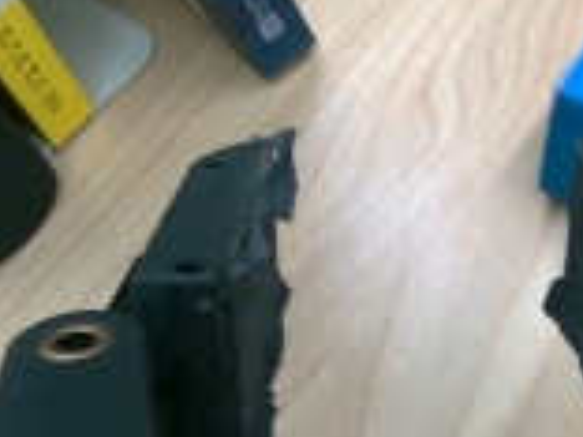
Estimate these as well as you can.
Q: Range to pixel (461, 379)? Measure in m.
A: 0.149
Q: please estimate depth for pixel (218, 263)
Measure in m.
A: 0.080
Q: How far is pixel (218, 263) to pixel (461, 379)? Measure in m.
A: 0.083
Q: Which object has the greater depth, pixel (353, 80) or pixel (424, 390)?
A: pixel (353, 80)
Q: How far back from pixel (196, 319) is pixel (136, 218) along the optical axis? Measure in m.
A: 0.110
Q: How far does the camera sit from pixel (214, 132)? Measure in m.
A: 0.196
